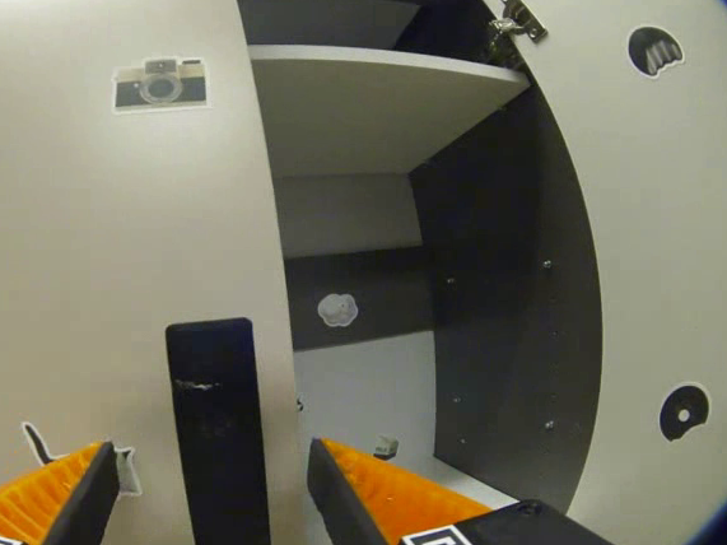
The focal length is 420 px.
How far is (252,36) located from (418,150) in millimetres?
249

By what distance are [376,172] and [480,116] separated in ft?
0.660

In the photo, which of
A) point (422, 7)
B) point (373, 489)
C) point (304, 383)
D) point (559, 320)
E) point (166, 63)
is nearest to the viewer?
point (373, 489)

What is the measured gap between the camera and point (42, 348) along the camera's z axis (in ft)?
0.441

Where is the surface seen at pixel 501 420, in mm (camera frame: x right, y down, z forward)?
(170, 182, 420)

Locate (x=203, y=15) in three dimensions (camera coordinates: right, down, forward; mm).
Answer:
(-78, -175, 184)

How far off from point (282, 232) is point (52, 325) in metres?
0.380

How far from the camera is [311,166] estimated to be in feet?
1.549

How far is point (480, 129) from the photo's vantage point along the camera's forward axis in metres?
0.397

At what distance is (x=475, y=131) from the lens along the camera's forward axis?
406mm

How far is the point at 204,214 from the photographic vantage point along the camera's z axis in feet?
0.558

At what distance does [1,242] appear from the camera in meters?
0.130

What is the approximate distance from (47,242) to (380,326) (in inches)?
17.55

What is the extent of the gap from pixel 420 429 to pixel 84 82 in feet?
1.960

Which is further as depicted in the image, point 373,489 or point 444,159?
point 444,159

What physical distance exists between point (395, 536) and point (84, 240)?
176 millimetres

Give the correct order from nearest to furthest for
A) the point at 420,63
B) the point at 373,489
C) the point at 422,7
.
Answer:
the point at 373,489 → the point at 420,63 → the point at 422,7

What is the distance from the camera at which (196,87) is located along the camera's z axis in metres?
0.176

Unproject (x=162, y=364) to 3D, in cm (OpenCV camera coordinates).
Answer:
(-8.4, 4.7, 15.5)

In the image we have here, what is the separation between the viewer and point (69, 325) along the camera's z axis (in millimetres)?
141

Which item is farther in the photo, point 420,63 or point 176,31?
point 420,63

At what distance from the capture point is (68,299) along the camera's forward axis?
5.58 inches

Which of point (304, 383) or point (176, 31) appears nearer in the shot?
point (176, 31)
